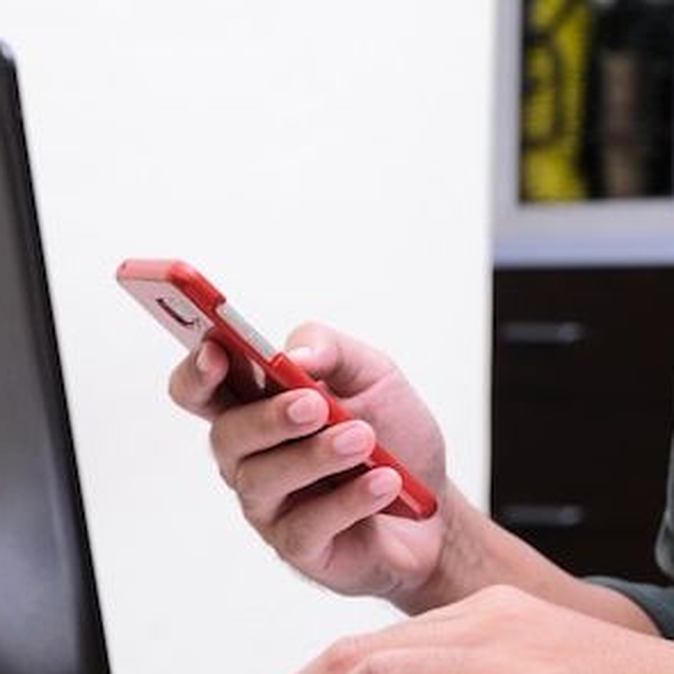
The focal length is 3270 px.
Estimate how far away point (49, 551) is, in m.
1.000
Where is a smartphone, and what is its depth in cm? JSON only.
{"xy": [245, 355], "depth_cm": 122.2}
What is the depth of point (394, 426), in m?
1.506
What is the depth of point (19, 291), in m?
0.979
